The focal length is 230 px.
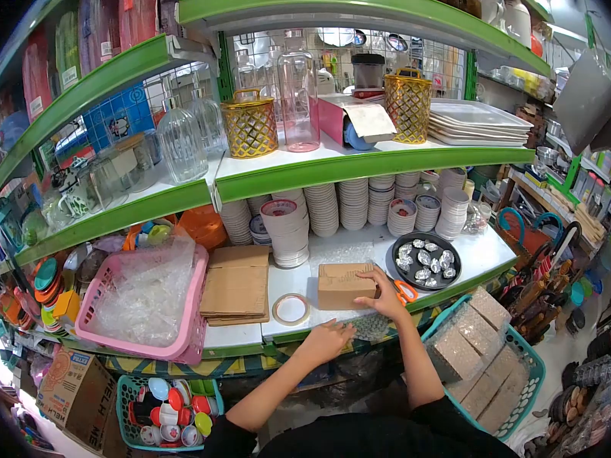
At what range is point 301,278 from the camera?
63.9 centimetres

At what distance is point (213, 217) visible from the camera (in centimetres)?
77.1

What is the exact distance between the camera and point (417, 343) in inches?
16.07

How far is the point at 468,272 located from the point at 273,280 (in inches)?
22.39

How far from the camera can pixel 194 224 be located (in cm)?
74.0

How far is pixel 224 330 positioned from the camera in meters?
0.53

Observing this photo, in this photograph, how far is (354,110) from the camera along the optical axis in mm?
353

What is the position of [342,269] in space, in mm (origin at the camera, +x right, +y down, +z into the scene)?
(87, 95, 543)

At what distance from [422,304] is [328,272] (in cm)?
27.3

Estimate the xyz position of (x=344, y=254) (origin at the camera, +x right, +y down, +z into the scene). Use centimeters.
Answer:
(10.8, 7.2, 64.9)

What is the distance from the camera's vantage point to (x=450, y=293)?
0.55m

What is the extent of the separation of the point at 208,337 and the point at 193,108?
52.4cm

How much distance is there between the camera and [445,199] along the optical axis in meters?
0.63

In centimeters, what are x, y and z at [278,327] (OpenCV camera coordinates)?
(-6.6, 23.8, 52.7)

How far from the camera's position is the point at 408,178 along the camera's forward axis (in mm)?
658
